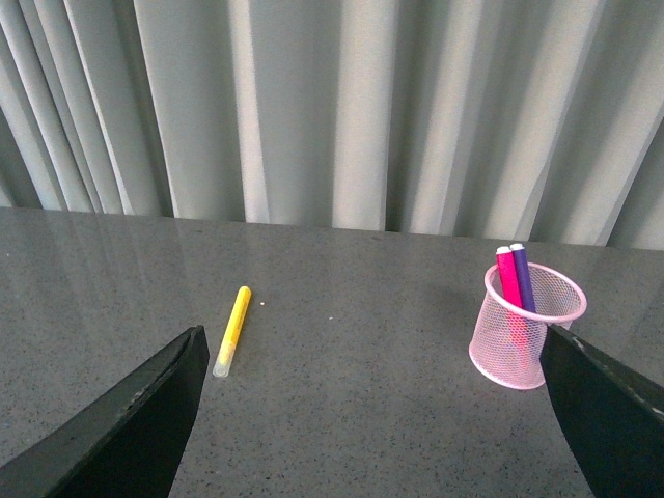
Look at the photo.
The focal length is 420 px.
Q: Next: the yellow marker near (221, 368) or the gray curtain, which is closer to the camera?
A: The yellow marker.
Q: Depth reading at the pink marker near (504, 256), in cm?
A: Around 37.5 cm.
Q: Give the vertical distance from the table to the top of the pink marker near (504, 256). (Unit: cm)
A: Around 13.0 cm.
